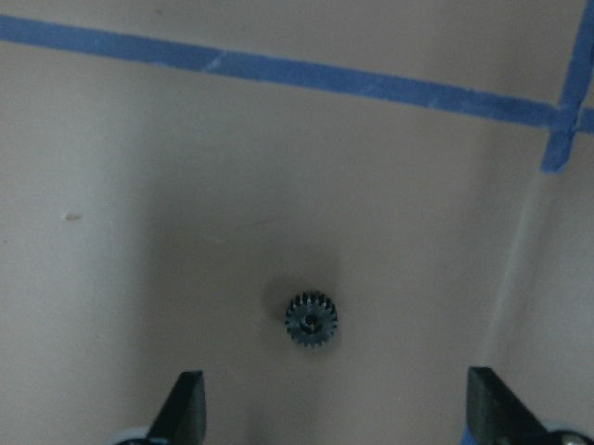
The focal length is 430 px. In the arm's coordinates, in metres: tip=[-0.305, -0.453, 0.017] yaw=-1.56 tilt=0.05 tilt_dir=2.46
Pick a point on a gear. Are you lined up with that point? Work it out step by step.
Gear: pixel (312, 319)
Where the gripper would land: (330, 342)
Error right in the picture ≈ -0.007 m
Error up in the picture ≈ 0.014 m
Picture right, in the arm's axes = (cos(yaw), sin(yaw)) = (cos(-1.56), sin(-1.56)) = (0.011, -1.000)
Picture up, in the arm's axes = (-sin(yaw), cos(yaw)) = (1.000, 0.011)
Move = error right · picture right + error up · picture up = -0.007 · (0.011, -1.000) + 0.014 · (1.000, 0.011) = (0.014, 0.007) m
New position = tip + move = (-0.305, -0.453) + (0.014, 0.007) = (-0.291, -0.446) m
Distance to move = √(0.014² + 0.007²) = 0.016 m
Lined up (within 0.02 m)? 0.016 < 0.02, so yes
